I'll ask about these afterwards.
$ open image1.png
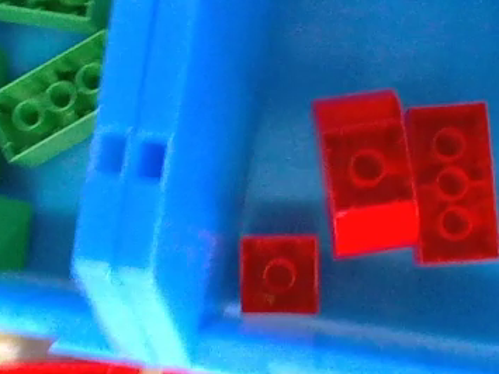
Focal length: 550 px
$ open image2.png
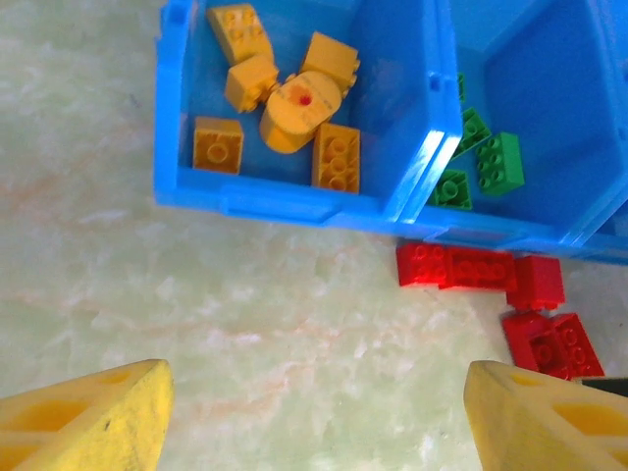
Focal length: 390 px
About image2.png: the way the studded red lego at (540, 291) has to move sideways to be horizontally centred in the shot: left.
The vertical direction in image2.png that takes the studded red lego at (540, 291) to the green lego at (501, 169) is up.
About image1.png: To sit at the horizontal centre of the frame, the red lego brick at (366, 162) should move left.
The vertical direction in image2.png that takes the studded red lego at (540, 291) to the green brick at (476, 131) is up.
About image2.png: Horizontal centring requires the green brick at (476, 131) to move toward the left.
